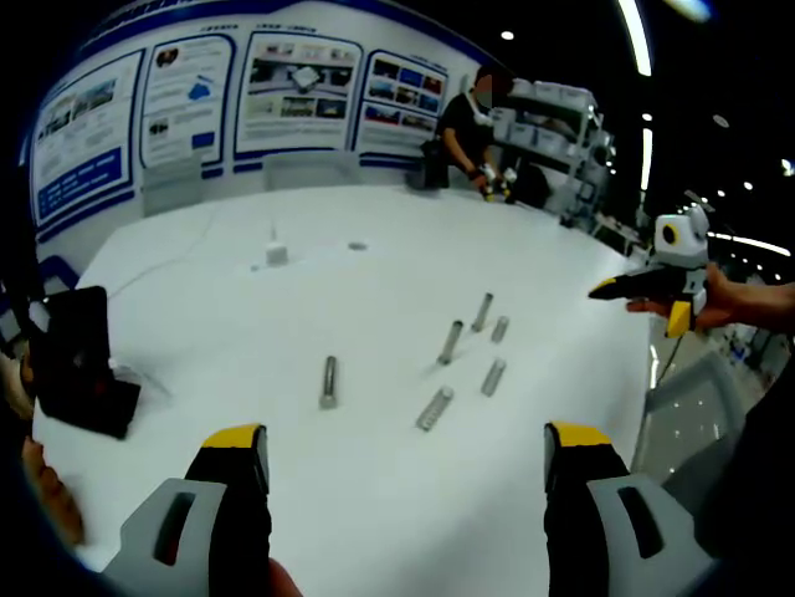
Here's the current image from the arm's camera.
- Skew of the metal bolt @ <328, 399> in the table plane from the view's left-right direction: 90 degrees
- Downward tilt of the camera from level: 34 degrees
